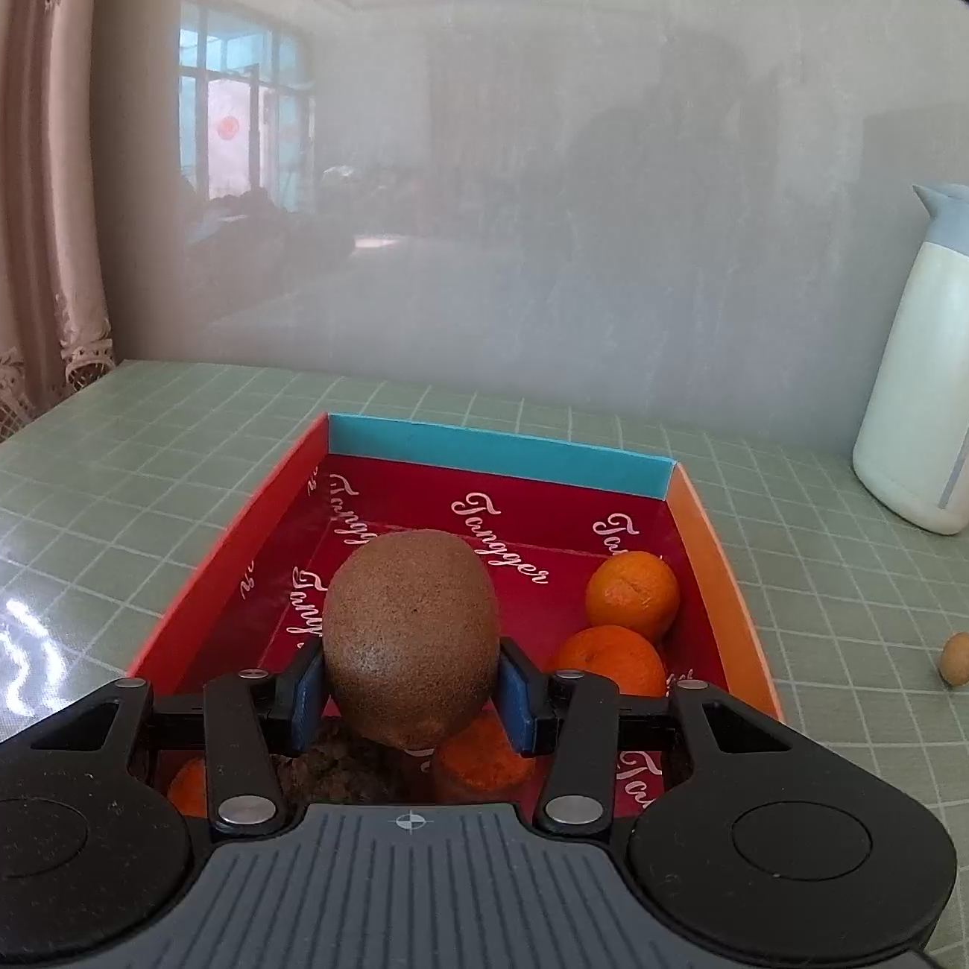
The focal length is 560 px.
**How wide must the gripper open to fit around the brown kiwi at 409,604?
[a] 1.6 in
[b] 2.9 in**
[a]

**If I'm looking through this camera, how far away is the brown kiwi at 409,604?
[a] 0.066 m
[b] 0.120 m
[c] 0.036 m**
[b]

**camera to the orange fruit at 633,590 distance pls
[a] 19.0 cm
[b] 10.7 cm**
[a]

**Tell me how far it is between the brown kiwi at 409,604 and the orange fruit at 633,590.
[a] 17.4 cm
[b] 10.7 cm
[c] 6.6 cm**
[b]

